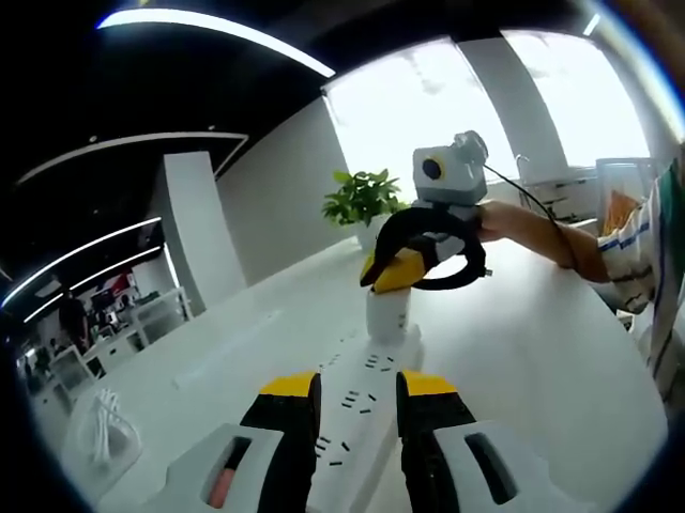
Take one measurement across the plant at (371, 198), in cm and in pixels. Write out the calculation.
True size ≈ 31.6 cm
Edge pixels: (326, 198), (396, 198)
Size in the image = 396 - 326 = 70 px
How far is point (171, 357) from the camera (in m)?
0.392
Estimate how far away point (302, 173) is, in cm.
258.7
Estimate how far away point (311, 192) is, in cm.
262.0
